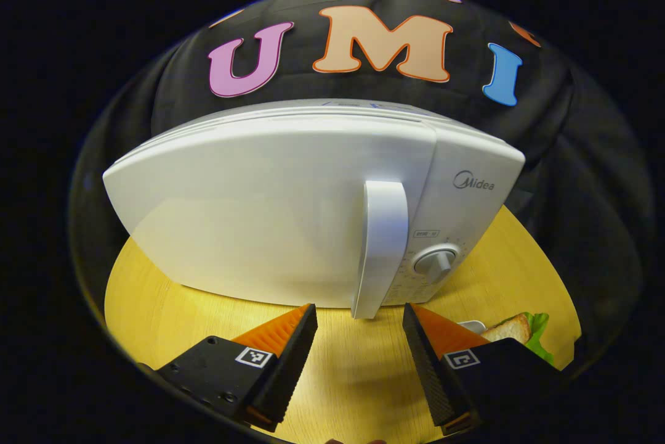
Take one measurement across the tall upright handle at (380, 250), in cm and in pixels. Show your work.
Physical size ≈ 2.0 cm
Edge pixels: (364, 248), (404, 253)
Size in pixels = √((404 - 364)² + (253 - 248)²) = 40 px
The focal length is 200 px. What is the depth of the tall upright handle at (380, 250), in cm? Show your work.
Depth = focal length × physical size / size in pixels = 200 × 2.0 / 40 = 10.0 cm
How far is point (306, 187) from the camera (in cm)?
9.7
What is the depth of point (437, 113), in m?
0.410
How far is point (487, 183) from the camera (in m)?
0.099
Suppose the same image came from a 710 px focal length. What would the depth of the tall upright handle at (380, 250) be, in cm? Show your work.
Depth = focal length × physical size / size in pixels = 710 × 2.0 / 40 = 35.5 cm
